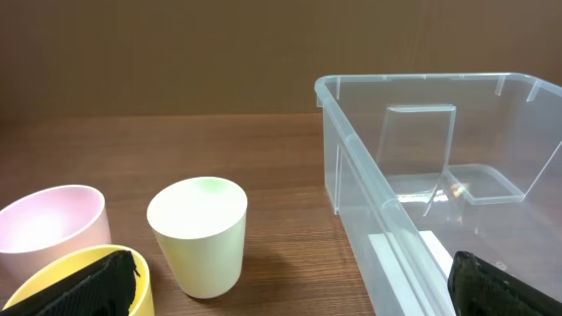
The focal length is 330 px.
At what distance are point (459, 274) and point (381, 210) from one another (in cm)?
9.6

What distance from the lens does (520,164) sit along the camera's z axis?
404 mm

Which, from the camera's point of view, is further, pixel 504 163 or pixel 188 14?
pixel 188 14

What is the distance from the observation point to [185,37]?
540 mm

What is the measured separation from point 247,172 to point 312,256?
17.1 centimetres

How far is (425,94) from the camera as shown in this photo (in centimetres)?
41.0

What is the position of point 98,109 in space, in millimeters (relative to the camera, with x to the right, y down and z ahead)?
(-329, -88, 600)

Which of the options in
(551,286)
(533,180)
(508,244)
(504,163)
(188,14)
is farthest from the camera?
(188,14)

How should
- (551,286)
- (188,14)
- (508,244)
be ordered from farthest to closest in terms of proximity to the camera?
1. (188,14)
2. (508,244)
3. (551,286)

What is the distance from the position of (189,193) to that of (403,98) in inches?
11.20

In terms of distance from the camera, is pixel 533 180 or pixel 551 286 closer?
pixel 551 286

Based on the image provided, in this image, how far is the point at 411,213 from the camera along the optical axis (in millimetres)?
372

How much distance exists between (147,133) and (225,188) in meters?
0.32

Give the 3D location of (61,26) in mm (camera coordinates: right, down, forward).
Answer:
(-347, -207, 522)

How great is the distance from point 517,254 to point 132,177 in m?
0.46

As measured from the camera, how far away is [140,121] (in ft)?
1.95

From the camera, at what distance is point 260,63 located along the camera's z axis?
569 mm

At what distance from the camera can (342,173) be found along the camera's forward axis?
32.0 centimetres

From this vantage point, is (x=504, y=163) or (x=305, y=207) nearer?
(x=305, y=207)

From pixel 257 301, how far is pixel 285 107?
397 mm

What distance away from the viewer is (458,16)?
1.778 ft

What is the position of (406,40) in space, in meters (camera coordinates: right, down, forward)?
(0.220, -0.206, 0.561)

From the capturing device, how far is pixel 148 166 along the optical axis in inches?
18.50
